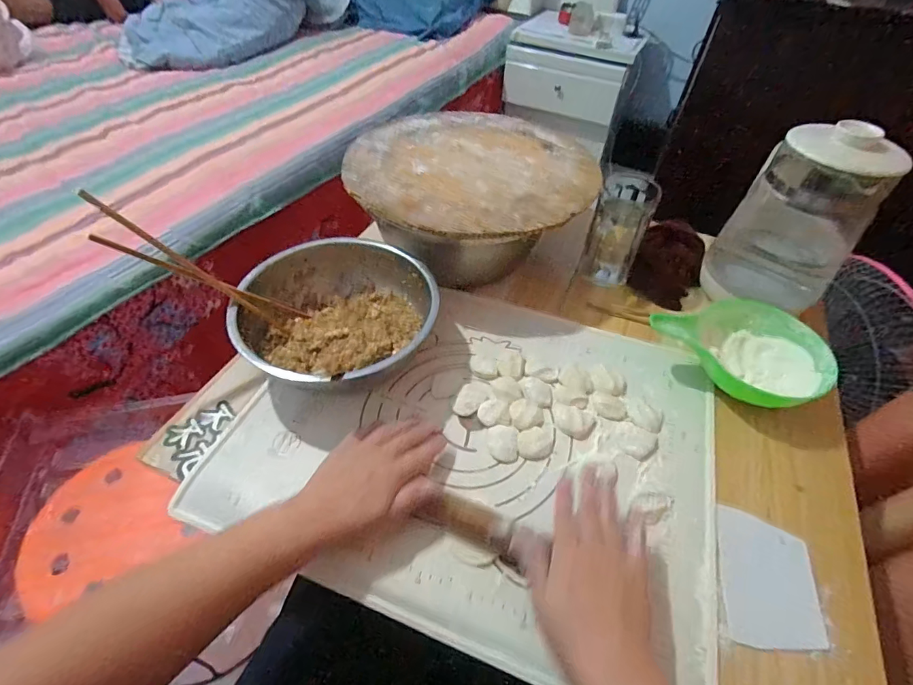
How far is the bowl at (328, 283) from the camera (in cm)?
54.3
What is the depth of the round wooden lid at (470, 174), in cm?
64.2
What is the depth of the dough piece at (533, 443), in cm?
47.8
